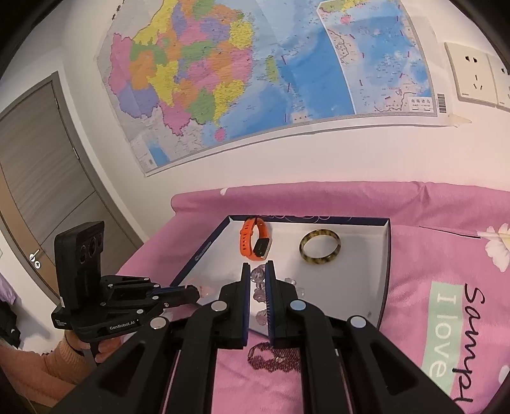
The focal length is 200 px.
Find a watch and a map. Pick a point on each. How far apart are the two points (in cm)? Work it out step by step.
Watch: pixel (259, 252), depth ≈ 30.4 cm
Map: pixel (195, 75), depth ≈ 31.0 cm
Offset across the image ≈ 37.5 cm
Depth offset = 31.0 - 30.4 = 0.6 cm
Straight-line distance = sqrt(offset across the image^2 + depth offset^2) = sqrt(37.5^2 + 0.6^2) = 37.5 cm
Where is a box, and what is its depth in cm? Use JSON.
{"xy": [346, 286], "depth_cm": 20.9}
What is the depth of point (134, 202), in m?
1.064
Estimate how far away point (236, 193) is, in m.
0.461
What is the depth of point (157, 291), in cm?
18.5
